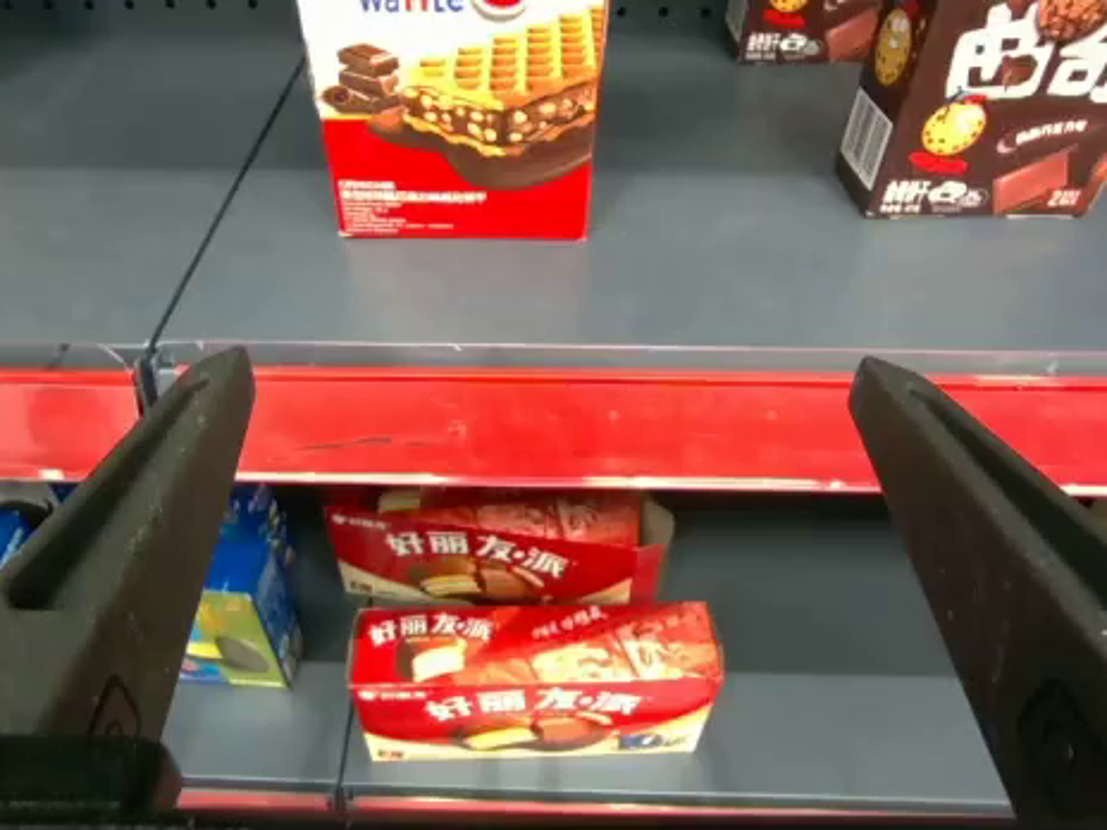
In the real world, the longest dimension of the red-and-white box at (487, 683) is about 23.6cm.
